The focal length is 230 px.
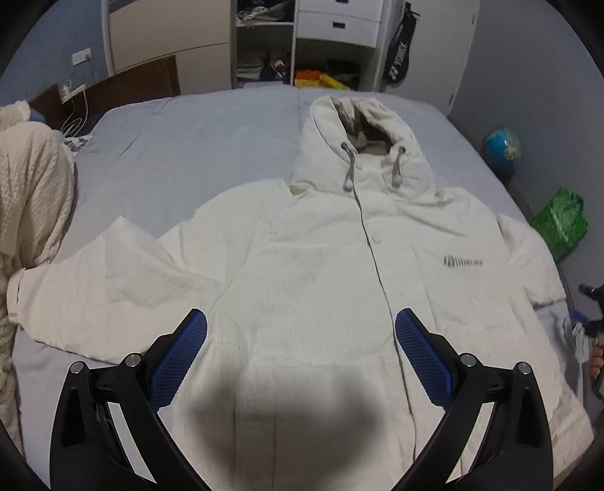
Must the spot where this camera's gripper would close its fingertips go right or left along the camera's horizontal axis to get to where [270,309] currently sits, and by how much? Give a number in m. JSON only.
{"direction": "left", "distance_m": 0.032}

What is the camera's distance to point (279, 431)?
0.510 feet

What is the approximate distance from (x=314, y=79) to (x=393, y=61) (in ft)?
2.32

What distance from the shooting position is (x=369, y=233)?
31.3 centimetres

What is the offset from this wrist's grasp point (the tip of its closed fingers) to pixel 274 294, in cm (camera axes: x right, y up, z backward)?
(-2.9, -1.6, -12.0)

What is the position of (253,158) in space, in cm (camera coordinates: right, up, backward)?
(-9.7, 18.0, -44.2)

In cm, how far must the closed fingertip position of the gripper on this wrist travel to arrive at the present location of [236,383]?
12.0

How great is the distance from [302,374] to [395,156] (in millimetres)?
333

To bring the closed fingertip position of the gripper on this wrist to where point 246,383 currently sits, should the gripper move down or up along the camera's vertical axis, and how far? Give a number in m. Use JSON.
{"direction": "down", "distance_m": 0.091}

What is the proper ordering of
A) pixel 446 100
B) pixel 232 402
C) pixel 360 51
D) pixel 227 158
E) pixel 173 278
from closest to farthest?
pixel 232 402 → pixel 173 278 → pixel 227 158 → pixel 360 51 → pixel 446 100

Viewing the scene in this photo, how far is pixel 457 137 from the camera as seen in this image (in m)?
0.63

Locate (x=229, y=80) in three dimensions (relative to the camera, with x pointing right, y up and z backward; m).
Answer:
(-0.436, 1.009, -1.092)

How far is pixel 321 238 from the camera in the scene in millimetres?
303

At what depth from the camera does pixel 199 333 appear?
0.10 meters

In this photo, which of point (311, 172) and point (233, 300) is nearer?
point (233, 300)

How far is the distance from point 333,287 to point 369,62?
5.159ft

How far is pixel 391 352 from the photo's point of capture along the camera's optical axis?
22.0 centimetres

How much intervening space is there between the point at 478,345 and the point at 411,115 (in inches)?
30.26

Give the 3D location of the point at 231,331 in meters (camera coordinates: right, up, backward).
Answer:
(-0.069, -0.083, -0.212)

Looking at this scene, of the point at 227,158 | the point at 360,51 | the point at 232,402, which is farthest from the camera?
the point at 360,51

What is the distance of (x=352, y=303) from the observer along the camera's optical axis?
10.00 inches

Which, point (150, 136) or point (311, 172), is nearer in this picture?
point (311, 172)

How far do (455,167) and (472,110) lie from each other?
1.75 m

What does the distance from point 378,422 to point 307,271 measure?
18.7 centimetres

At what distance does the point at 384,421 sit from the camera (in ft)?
0.55

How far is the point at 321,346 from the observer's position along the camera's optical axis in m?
0.22

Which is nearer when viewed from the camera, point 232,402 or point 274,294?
point 232,402
